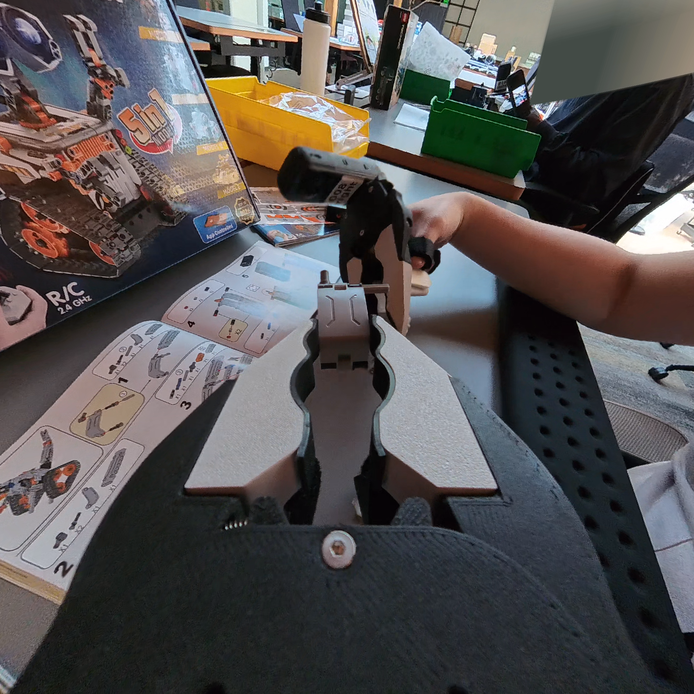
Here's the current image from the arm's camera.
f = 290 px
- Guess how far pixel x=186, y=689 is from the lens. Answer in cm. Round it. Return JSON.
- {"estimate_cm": 4}
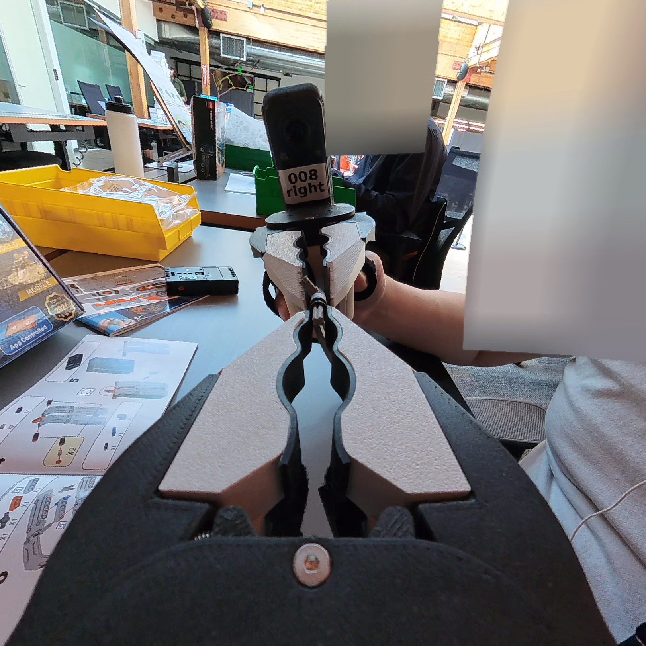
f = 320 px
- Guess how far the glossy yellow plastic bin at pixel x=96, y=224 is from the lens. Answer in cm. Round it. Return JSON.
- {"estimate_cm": 55}
